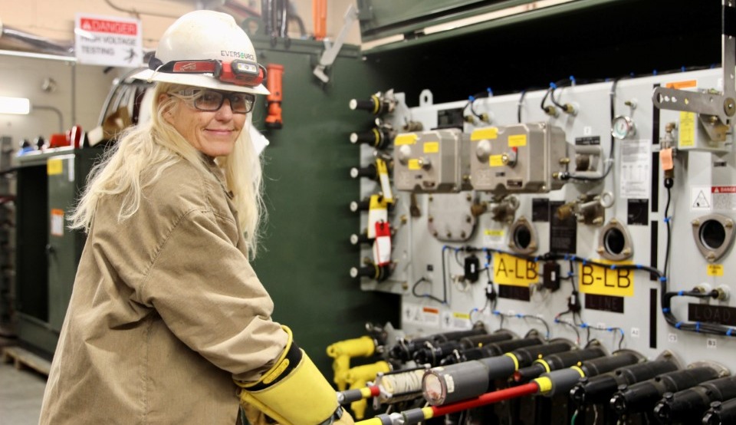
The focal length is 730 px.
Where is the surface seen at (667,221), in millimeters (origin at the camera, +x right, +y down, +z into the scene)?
(917, 27, 2232)

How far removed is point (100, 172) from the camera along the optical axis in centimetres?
166

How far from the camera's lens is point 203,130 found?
1.63 metres

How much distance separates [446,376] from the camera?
2.01 metres

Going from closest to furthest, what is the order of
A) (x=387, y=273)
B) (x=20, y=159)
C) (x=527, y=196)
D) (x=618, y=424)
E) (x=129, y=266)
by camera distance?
1. (x=129, y=266)
2. (x=618, y=424)
3. (x=527, y=196)
4. (x=387, y=273)
5. (x=20, y=159)

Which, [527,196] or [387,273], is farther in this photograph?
[387,273]

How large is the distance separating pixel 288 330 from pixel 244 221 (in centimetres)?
35

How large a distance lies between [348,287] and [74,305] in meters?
1.75

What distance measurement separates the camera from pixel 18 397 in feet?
14.0

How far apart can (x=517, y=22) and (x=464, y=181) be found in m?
0.58

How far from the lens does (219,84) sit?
1.63 meters

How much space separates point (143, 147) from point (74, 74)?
5170 mm

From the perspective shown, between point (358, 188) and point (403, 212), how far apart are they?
0.24 metres

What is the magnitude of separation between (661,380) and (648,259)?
1.34ft

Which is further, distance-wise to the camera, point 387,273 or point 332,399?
point 387,273

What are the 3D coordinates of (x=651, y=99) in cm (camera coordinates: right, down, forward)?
(89, -35, 228)

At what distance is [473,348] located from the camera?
2.50 metres

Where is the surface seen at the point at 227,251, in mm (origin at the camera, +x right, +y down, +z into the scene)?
(-288, 79, 1491)

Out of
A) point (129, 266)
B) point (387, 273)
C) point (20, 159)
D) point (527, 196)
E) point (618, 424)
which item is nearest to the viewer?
point (129, 266)

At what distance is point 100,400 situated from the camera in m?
1.47

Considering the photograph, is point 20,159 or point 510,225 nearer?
point 510,225

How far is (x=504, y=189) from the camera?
240 centimetres

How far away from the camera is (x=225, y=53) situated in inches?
66.6
